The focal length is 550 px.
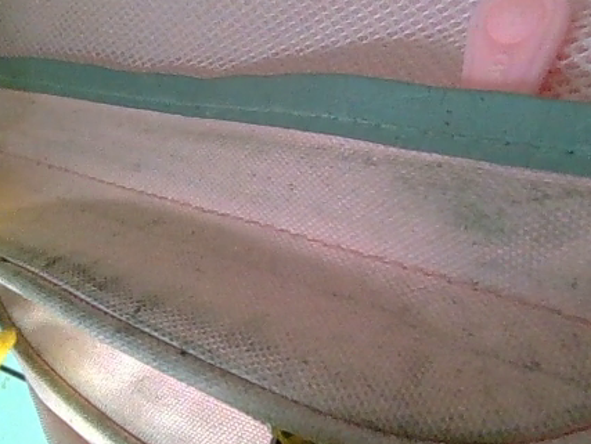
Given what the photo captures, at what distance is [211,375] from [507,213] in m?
0.05

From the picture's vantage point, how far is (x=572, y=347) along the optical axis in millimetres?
70

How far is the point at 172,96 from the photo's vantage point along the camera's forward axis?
0.379 feet

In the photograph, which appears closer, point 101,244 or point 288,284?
point 288,284

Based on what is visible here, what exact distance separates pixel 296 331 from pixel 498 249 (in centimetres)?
3.2

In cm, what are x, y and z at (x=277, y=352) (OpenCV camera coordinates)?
(-0.3, 2.0, 8.3)

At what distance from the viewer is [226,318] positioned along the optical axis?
0.295ft

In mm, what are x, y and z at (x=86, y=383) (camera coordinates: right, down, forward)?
(-54, 42, 139)

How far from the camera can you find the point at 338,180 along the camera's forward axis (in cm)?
9.3

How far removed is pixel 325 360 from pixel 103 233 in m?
0.06

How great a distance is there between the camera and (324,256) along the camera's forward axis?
9.2cm

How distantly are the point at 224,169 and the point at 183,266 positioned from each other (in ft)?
0.07

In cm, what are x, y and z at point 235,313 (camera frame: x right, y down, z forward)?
(-1.0, 1.5, 9.0)

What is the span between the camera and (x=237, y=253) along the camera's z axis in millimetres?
98

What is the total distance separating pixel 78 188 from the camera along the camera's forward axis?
0.407 ft

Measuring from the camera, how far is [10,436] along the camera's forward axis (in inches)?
13.25

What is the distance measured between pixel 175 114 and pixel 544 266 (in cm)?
7.6

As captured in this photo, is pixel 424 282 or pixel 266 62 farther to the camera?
pixel 266 62

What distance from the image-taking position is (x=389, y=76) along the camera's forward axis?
0.10m

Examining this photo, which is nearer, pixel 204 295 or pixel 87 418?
pixel 204 295

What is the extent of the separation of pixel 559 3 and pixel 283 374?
6.7 centimetres

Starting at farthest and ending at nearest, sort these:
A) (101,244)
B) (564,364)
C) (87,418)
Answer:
(87,418) > (101,244) > (564,364)

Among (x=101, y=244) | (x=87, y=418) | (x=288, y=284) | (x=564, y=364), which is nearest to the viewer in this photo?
(x=564, y=364)
